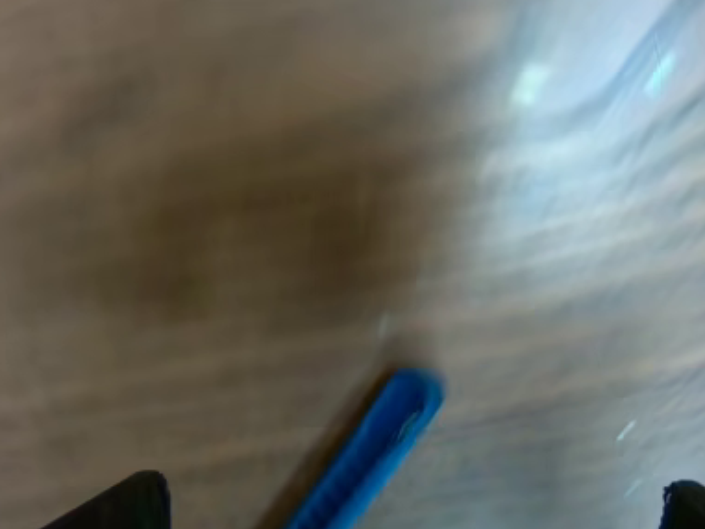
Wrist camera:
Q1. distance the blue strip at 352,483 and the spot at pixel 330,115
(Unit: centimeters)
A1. 8.1

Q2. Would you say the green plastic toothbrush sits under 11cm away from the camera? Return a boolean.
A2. Can't see any green plastic toothbrush

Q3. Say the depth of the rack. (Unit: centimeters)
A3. Not visible

